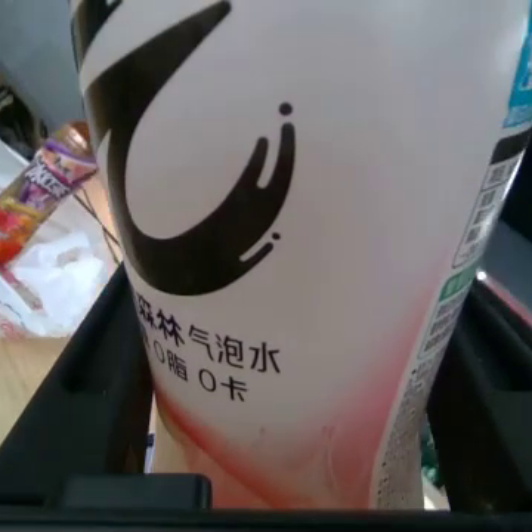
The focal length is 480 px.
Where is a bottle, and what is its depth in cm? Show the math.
Pixel: (2, 226)
Opposite edges: (19, 175), (53, 208)
Size in pixels = √((53 − 19)² + (208 − 175)²) = 47 px
Actual size ≈ 4.9 cm
Depth = focal length × actual size ÷ size in pixels = 480 × 4.9 ÷ 47 = 50.0 cm
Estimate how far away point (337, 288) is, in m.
0.06
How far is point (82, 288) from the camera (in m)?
0.47
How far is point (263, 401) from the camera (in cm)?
7.3
